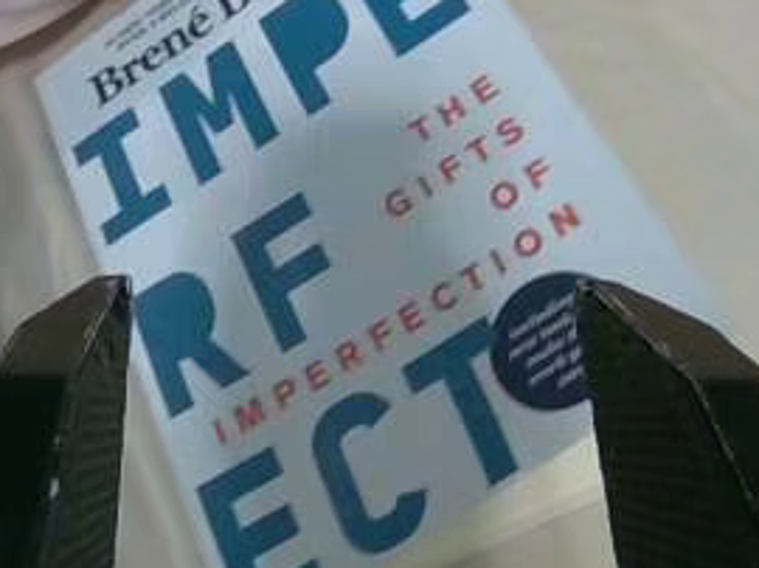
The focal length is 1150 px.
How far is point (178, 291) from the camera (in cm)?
33.5
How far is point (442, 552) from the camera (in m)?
0.297
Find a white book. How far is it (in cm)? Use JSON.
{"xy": [330, 206], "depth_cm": 32.1}
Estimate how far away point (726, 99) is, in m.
0.361
